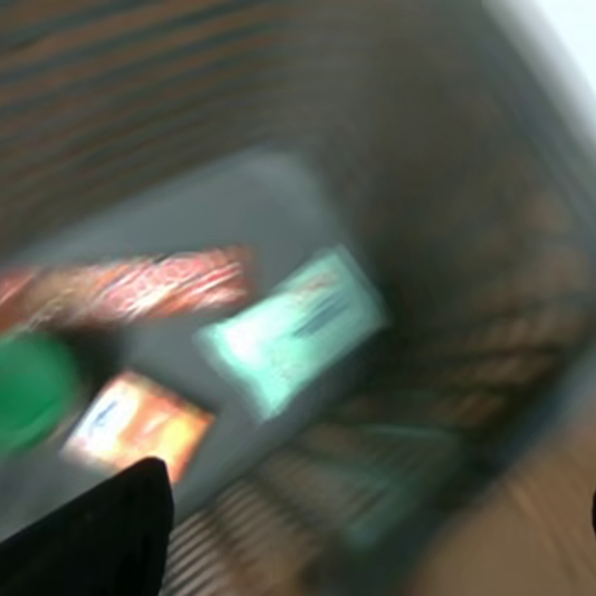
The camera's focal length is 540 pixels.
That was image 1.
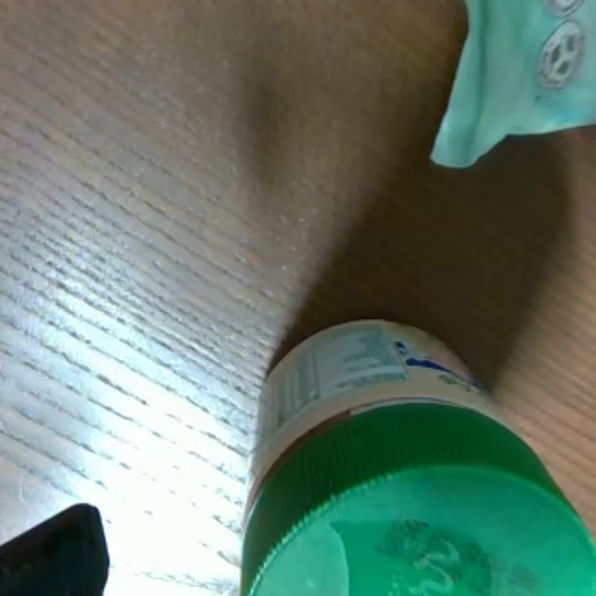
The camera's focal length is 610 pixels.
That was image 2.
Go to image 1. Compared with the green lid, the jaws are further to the right in the image.
